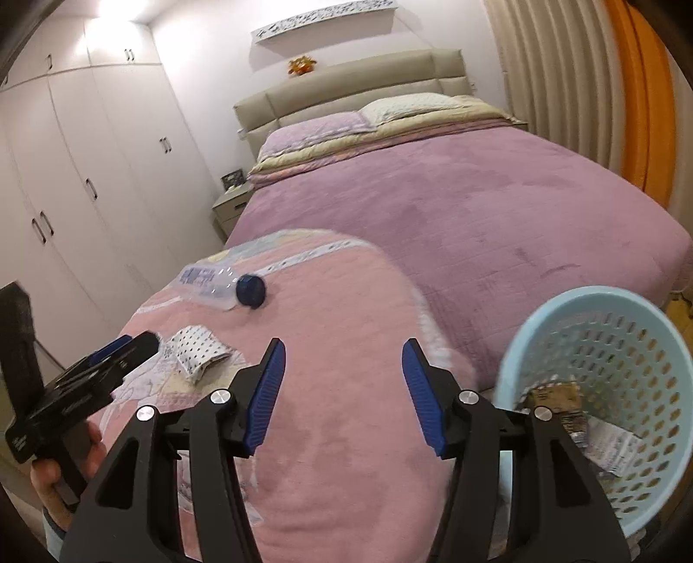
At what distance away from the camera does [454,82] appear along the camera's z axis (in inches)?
61.76

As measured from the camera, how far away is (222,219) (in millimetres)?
1997

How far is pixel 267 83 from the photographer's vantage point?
1651mm

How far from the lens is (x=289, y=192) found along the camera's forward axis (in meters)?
1.224

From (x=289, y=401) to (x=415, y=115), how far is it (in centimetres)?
165.0

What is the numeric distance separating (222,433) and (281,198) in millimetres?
1216

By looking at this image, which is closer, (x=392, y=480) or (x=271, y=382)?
(x=271, y=382)

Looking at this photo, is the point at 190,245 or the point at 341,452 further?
the point at 190,245

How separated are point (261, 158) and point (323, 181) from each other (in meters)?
0.550

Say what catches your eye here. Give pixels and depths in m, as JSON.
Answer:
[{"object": "pale blue basket", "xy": [537, 320], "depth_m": 0.206}]

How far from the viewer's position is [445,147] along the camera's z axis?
114.2 centimetres

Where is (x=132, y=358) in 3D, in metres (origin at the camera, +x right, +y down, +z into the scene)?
(-0.144, 0.052, 0.132)

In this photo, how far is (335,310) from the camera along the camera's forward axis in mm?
272

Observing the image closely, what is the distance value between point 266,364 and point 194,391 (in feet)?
0.715

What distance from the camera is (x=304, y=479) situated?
0.157m

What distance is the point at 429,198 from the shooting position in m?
0.785

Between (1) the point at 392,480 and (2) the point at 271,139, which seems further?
(2) the point at 271,139

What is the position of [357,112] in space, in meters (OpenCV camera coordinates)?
(0.080, -1.114, 1.503)
